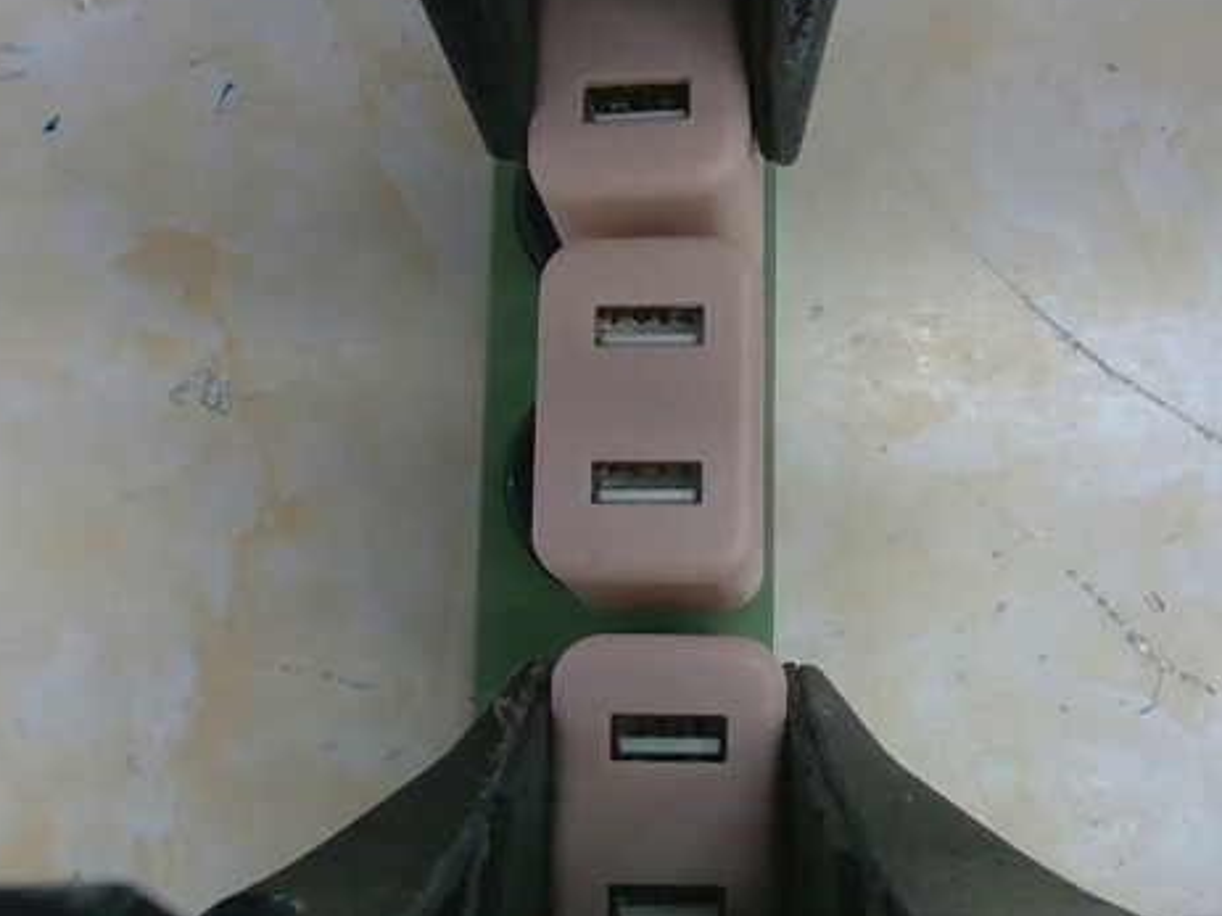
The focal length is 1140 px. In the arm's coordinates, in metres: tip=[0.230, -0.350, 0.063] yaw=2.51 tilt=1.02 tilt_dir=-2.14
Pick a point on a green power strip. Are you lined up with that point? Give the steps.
Green power strip: pixel (534, 616)
Going straight down, the gripper lands at: (673, 696)
Offset right in the picture ≈ -0.022 m
Offset up in the picture ≈ 0.012 m
Picture right, in the arm's axes = (cos(yaw), sin(yaw)) = (cos(2.51), sin(2.51)) = (-0.807, 0.590)
Picture up, in the arm's axes = (-sin(yaw), cos(yaw)) = (-0.590, -0.807)
Move = offset right × picture right + offset up × picture up = -0.022 × (-0.807, 0.590) + 0.012 × (-0.590, -0.807) = (0.011, -0.023) m
Target = tip + move = (0.230, -0.350) + (0.011, -0.023) = (0.241, -0.373) m
Distance to move = √(0.011² + (-0.023)²) = 0.025 m
Lined up (within 0.02 m)? 0.025 ≥ 0.02, so no
